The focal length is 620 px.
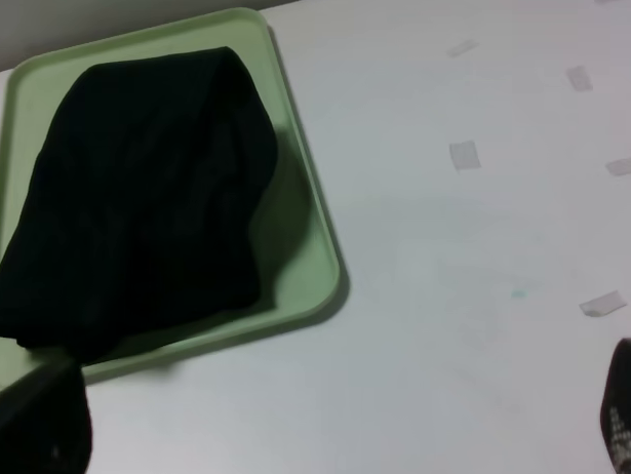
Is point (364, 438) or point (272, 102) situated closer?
point (364, 438)

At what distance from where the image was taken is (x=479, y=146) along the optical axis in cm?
35.5

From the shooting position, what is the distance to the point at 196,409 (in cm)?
30.1

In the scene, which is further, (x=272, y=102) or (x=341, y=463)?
(x=272, y=102)

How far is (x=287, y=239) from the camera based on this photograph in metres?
0.347

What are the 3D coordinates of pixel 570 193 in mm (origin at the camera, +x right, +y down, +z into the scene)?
(135, -23, 330)

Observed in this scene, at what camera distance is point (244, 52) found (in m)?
0.440

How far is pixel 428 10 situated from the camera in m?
0.422

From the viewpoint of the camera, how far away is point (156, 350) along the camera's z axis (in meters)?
0.318

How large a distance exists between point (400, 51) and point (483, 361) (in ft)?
0.701

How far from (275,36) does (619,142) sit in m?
0.234

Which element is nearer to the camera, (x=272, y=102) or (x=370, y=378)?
(x=370, y=378)

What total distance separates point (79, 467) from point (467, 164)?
0.296m

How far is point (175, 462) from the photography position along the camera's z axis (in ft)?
0.947

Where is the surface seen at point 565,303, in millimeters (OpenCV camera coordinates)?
(120, 32, 299)

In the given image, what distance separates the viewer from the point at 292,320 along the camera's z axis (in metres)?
0.317

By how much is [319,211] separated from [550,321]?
13.1 cm

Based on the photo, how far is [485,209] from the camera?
33.3cm

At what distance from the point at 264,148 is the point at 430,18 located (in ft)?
0.522

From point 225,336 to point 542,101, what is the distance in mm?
225

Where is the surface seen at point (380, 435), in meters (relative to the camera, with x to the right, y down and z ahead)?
(0.029, 0.089, 0.279)
